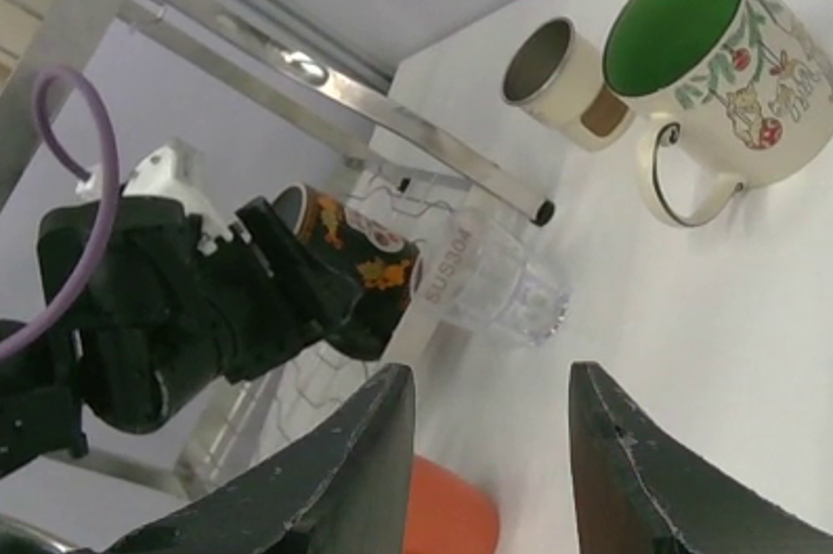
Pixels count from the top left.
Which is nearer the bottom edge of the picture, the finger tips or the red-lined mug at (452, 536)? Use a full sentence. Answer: The red-lined mug at (452, 536) is nearer the bottom of the picture than the finger tips.
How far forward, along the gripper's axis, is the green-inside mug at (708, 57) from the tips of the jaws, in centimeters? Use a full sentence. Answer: Along the tool axis, the green-inside mug at (708, 57) sits beyond the tool tip by 27.8cm.
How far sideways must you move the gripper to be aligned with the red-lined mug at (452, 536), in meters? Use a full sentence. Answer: The side-to-side move that centers the gripper on the red-lined mug at (452, 536) is 0.032m to the left.
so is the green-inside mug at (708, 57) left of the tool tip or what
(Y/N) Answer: N
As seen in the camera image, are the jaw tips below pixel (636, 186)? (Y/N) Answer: Y.
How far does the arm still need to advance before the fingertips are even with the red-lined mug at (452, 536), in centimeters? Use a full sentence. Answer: Ignoring sideways offset, the red-lined mug at (452, 536) is ahead of the fingertips along the tool axis by 12.1cm.
